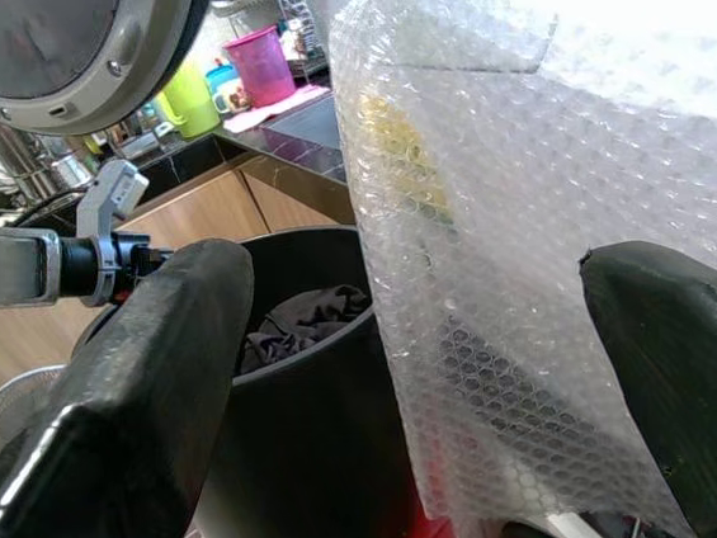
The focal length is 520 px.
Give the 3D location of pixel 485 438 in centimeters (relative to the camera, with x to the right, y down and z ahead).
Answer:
(7.6, 10.1, 30.5)

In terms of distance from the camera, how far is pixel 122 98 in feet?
1.171

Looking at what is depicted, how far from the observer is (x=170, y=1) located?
0.297 meters

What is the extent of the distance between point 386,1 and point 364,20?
2.5 cm

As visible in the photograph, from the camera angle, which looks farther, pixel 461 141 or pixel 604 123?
pixel 461 141

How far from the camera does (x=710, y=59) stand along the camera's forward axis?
127 mm

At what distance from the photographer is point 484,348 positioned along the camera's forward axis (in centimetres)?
28.1

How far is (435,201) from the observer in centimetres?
27.2

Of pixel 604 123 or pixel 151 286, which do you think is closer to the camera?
pixel 151 286

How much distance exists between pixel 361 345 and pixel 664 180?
0.234 meters

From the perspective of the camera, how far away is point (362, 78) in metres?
0.276

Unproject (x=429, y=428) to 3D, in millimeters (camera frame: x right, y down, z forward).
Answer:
(45, 100, 321)

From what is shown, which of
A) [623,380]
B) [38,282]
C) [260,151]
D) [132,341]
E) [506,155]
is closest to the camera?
[132,341]

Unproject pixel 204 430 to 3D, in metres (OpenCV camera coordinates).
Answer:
(-0.022, 0.023, 0.074)

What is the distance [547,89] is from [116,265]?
37.2cm

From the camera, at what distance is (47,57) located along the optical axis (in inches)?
14.26

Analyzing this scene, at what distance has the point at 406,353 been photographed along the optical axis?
31.2cm

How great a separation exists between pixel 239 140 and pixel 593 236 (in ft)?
2.997

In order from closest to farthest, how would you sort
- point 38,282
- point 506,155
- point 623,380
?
point 623,380 < point 506,155 < point 38,282

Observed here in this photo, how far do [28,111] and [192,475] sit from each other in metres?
0.427

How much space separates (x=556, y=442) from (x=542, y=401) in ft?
0.080

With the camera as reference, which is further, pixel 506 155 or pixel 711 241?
pixel 506 155

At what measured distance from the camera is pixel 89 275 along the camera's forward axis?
1.361 feet
